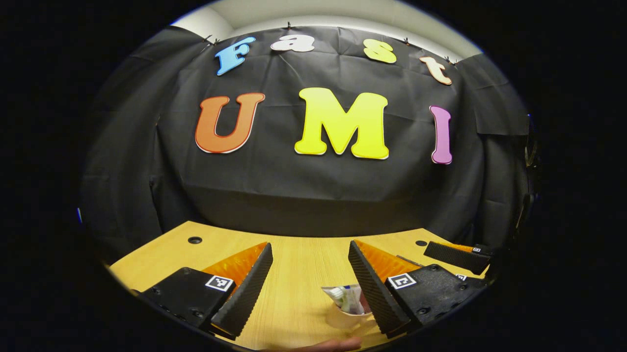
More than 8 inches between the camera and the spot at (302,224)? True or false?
true

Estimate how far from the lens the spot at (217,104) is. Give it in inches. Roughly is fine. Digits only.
18

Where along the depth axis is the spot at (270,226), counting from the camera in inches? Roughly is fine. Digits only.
19

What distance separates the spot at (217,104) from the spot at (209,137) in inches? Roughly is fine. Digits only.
6

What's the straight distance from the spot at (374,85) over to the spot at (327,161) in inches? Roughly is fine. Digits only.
16

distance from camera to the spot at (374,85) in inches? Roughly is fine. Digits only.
20

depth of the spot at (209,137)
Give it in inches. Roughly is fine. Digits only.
18

